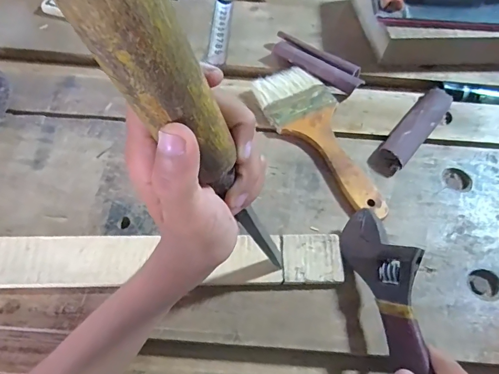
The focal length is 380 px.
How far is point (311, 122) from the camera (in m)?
0.369
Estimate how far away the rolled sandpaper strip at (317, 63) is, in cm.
42.0
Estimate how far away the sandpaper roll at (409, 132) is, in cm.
38.6
